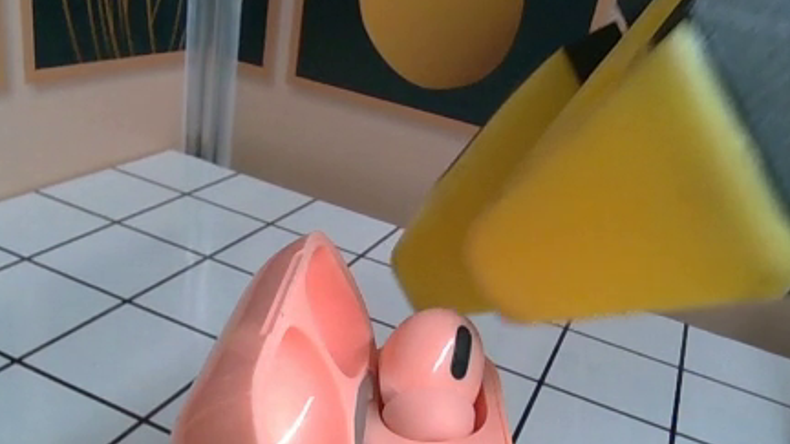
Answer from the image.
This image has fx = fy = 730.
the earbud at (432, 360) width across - 1.4 cm.
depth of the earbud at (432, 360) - 9.6 cm.
